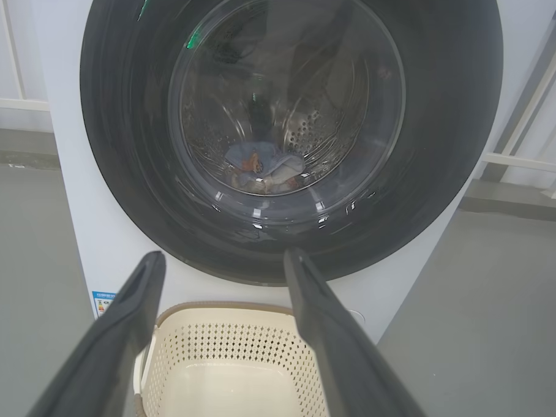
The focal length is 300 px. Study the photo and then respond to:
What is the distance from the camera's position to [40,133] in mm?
1006

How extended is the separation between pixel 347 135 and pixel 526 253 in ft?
3.617

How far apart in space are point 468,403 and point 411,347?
12.9 centimetres

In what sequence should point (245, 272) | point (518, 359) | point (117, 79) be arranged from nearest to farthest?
point (117, 79), point (245, 272), point (518, 359)

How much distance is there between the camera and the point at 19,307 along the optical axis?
0.541 meters

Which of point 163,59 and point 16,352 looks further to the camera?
point 16,352

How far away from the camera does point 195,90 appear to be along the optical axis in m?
0.370

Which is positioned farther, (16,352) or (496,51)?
(16,352)

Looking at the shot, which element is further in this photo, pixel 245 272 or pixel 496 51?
pixel 245 272

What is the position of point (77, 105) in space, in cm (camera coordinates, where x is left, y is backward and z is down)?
(24.7, -33.2, -12.8)

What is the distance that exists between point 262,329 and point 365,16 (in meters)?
0.492

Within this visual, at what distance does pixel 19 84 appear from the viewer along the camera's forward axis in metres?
0.862

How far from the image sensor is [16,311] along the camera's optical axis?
0.532m

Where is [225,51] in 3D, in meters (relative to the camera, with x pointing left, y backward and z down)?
(0.065, -0.360, -0.195)

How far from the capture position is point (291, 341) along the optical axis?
0.546 m

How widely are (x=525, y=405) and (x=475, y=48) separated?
0.668 meters

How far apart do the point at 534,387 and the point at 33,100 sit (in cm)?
156.8

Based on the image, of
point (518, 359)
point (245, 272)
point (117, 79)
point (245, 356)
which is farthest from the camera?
point (518, 359)

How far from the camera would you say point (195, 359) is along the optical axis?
537mm

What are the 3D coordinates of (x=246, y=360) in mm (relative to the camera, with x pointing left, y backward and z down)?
(60, -560, 288)

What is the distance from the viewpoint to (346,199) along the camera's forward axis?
0.451m

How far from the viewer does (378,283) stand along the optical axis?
547 millimetres

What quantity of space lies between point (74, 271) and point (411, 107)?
2.413 feet
